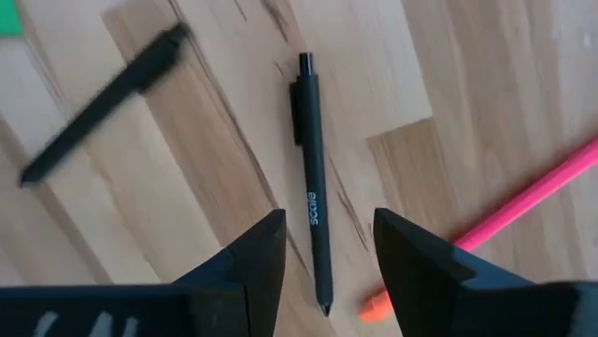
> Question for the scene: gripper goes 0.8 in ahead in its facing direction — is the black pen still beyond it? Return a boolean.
True
